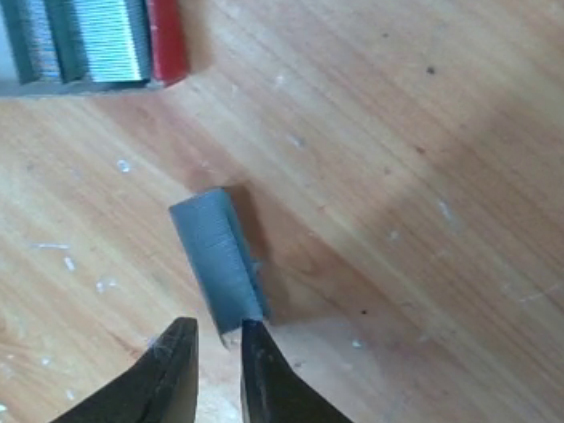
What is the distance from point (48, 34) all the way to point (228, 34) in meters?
0.04

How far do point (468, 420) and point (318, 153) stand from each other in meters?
0.07

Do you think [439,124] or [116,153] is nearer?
[439,124]

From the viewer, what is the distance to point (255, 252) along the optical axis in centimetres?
14.4

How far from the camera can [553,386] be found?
0.13 meters

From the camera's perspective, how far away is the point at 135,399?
0.09m

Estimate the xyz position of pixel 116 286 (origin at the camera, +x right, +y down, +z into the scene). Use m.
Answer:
(-0.045, 0.020, 0.168)

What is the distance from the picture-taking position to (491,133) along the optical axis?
0.11m

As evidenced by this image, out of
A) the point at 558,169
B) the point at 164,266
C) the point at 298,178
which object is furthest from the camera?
the point at 164,266

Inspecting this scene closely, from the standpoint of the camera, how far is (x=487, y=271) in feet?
0.41

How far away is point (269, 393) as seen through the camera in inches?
3.77

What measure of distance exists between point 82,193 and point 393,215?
0.08 metres

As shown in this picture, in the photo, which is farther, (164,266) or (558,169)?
(164,266)

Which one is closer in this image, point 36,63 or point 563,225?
point 563,225

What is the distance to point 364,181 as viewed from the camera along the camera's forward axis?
126 mm

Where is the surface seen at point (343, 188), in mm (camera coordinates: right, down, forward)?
(12, -5, 129)

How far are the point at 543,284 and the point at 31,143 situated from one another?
124mm

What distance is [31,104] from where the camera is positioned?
0.497ft

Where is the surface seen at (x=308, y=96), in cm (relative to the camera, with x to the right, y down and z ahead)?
(0.5, -2.2, 12.3)

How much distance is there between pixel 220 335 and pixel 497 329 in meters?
0.06

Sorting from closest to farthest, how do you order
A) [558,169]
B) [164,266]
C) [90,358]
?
[558,169]
[164,266]
[90,358]

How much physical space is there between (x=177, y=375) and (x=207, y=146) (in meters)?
0.05

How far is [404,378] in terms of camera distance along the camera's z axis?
0.471 ft
